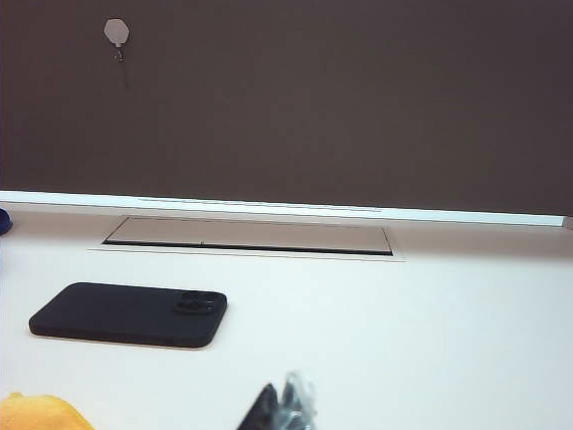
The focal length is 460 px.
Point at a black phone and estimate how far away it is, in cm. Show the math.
Position in the image: (101, 311)
Edge pixels: (42, 308), (221, 321)
Span in the image = sqrt((221 - 42)^2 + (321 - 308)^2) = 179 px
True span ≈ 16.6 cm
Distance = focal length * true span / span in the image = 460 * 16.6 / 179 = 42.7 cm
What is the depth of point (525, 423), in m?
0.34
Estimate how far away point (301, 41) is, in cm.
61.8
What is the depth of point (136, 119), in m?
0.65
